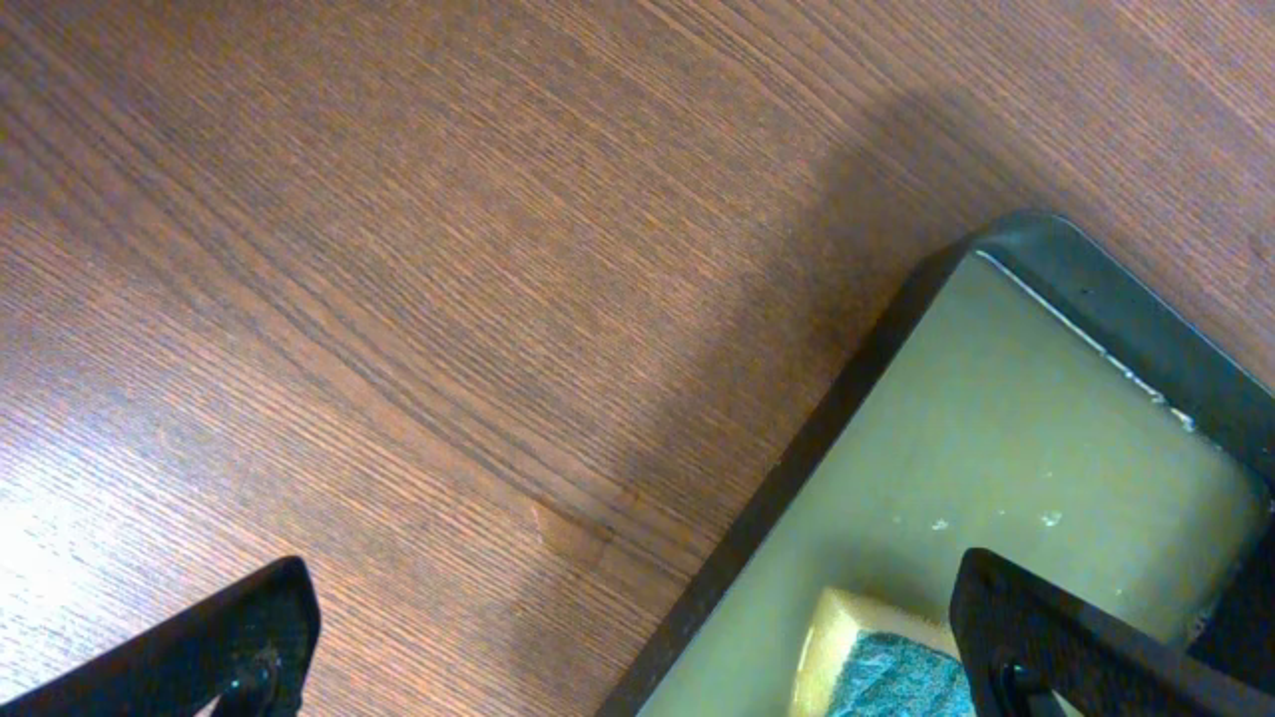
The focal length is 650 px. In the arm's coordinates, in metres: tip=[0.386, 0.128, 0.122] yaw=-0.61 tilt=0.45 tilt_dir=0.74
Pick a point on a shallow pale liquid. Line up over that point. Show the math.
Shallow pale liquid: at (1007, 451)
Spot straight below the gripper: (598, 447)
Error right in the image ≈ 0.153 m
Error up in the image ≈ -0.003 m
Image right, in the arm's axes = (cos(yaw), sin(yaw)) = (cos(-0.61), sin(-0.61)) = (0.820, -0.573)
Image up, in the arm's axes = (-sin(yaw), cos(yaw)) = (0.573, 0.820)
Move = error right × image right + error up × image up = 0.153 × (0.820, -0.573) + (-0.003) × (0.573, 0.820) = (0.124, -0.090) m
Target = tip + move = (0.386, 0.128) + (0.124, -0.090) = (0.510, 0.038) m
Length of the move = √(0.124² + (-0.090)²) = 0.153 m
Lined up before the move (within 0.02 m)? 0.153 ≥ 0.02, so no
